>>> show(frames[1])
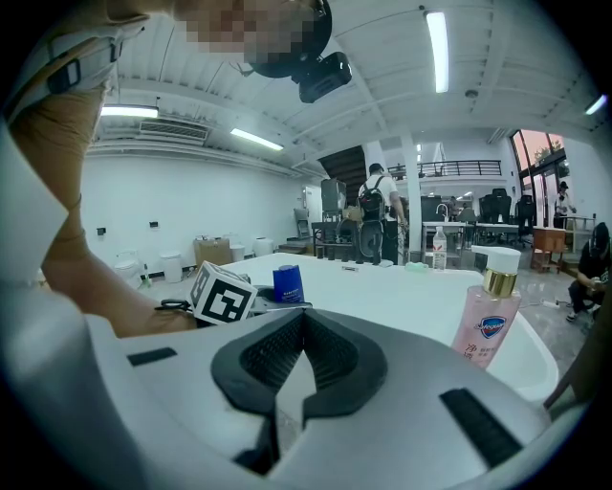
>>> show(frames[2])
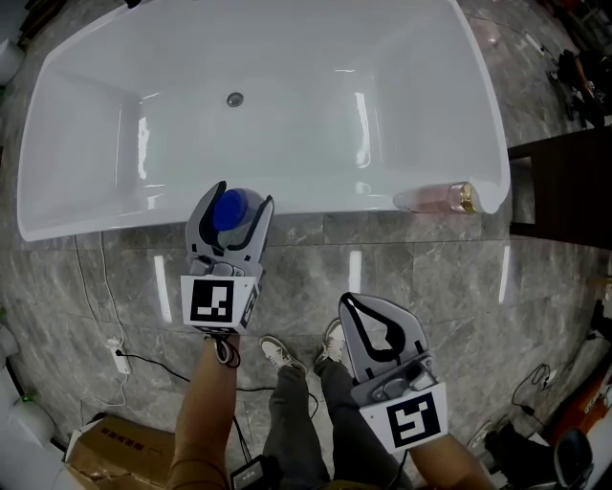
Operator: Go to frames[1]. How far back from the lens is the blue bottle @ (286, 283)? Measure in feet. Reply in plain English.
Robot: That's 0.8 ft.
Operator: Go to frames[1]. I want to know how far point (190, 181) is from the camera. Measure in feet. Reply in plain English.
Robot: The depth is 8.3 ft.
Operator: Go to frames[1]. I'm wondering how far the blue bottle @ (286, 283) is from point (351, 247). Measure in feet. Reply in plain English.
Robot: Best guess: 8.9 ft.
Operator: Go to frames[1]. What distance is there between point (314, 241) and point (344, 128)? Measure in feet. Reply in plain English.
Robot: Somewhere around 8.2 ft.
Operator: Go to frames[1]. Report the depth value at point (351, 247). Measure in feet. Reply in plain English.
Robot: 9.1 ft from the camera.
